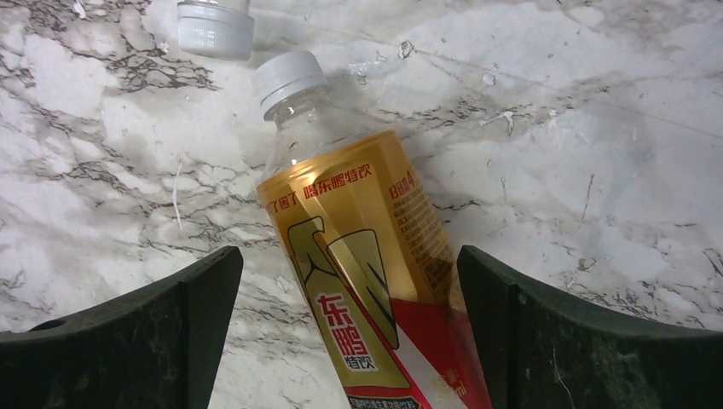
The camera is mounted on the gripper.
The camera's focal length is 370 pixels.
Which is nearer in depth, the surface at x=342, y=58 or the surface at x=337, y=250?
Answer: The surface at x=337, y=250.
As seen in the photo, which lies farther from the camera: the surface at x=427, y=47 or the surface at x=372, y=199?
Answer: The surface at x=427, y=47.
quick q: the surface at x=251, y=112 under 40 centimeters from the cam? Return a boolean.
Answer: True
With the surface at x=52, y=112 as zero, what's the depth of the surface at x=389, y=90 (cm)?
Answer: -4.2 centimeters.
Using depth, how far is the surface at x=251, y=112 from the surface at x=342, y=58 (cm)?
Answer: 5.7 centimeters.
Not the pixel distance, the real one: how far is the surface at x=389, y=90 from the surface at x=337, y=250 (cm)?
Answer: 9.2 centimeters.
